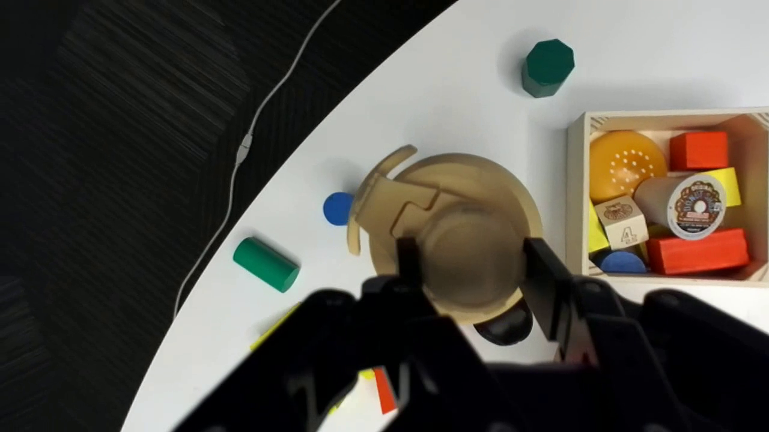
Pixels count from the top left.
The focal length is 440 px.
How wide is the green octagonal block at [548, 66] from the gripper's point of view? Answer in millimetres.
approx. 37 millimetres

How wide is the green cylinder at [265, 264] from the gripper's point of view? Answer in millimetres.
approx. 32 millimetres

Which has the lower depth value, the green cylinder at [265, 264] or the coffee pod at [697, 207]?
the coffee pod

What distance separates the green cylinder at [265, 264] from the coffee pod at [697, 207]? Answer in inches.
approx. 14.0 inches

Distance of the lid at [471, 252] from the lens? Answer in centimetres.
approx. 15.9 centimetres

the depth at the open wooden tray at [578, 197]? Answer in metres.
approx. 0.347 metres

